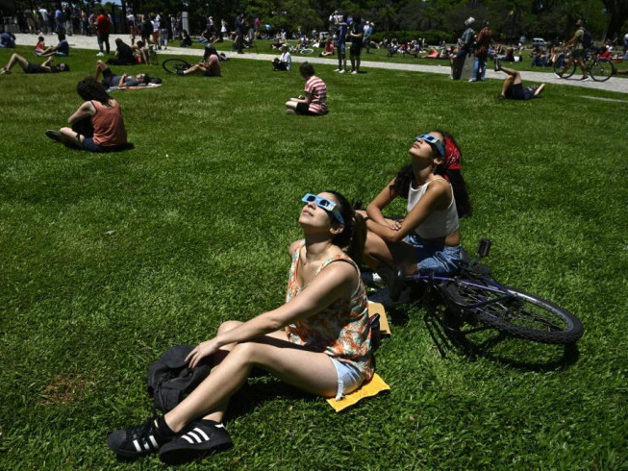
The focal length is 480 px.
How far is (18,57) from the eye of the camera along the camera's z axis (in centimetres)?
1682

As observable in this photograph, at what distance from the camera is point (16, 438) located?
274 centimetres

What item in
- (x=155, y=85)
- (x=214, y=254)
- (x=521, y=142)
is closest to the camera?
(x=214, y=254)

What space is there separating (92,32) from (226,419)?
40.3 m

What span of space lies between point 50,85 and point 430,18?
72863 millimetres

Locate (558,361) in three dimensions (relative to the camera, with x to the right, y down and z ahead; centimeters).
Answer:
(177, 92, 343)

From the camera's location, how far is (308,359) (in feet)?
9.34

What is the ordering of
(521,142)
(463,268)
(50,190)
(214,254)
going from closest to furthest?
1. (463,268)
2. (214,254)
3. (50,190)
4. (521,142)

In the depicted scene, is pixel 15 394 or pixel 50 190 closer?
pixel 15 394

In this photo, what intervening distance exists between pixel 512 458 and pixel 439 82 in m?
16.1

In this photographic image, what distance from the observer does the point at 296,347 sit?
2.95m

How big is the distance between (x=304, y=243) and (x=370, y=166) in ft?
15.1

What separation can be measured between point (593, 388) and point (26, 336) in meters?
4.04

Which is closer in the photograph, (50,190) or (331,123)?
(50,190)

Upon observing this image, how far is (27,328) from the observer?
12.0 feet

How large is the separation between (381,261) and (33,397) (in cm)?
272

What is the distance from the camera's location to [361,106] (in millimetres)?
12442

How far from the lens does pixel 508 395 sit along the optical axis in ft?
10.2

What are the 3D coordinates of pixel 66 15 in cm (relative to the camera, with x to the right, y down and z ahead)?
(-1791, -1593, 3467)

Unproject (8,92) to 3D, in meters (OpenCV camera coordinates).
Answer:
(-8.35, -3.90, 13.08)

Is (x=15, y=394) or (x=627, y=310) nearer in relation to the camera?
(x=15, y=394)

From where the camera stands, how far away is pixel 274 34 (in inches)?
2198

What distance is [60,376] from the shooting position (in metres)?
3.21
